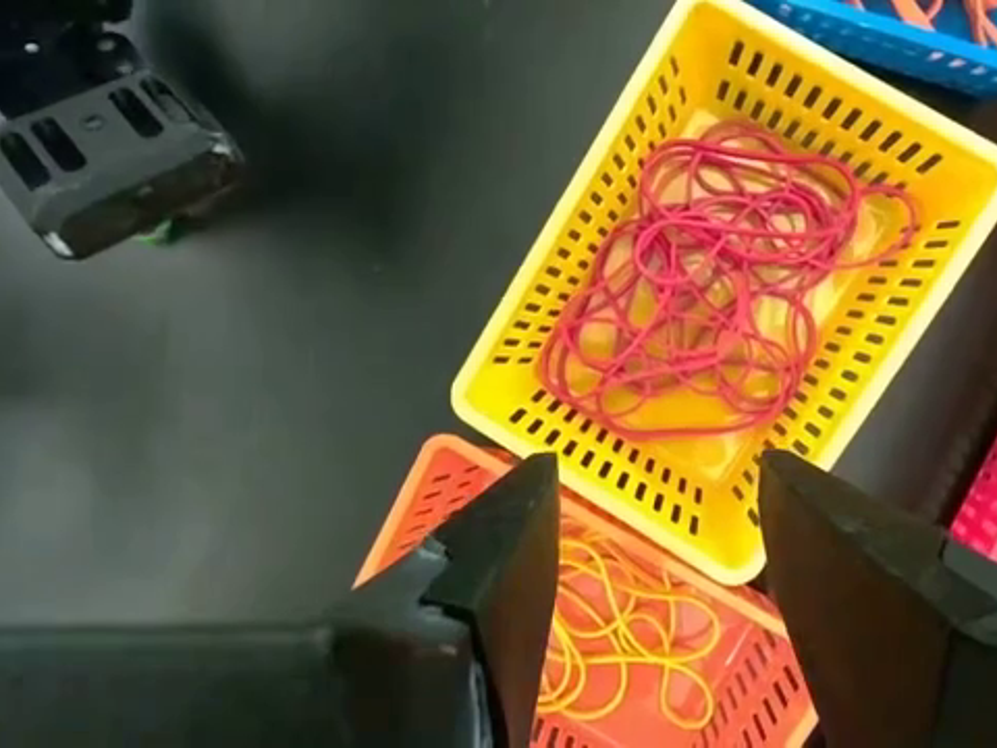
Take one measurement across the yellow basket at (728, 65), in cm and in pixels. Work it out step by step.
Actual size ≈ 15.3 cm
Opposite edges: (599, 504), (860, 72)
Size in pixels = sqrt((860 - 599)^2 + (504 - 72)^2) = 505 px
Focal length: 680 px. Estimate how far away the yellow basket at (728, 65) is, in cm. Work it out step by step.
Depth = focal length * actual size / size in pixels = 680 * 15.3 / 505 = 20.6 cm
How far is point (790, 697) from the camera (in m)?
0.223
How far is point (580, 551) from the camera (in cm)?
26.7
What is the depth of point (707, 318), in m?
0.258
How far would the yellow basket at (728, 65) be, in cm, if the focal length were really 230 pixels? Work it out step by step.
Depth = focal length * actual size / size in pixels = 230 * 15.3 / 505 = 7.0 cm
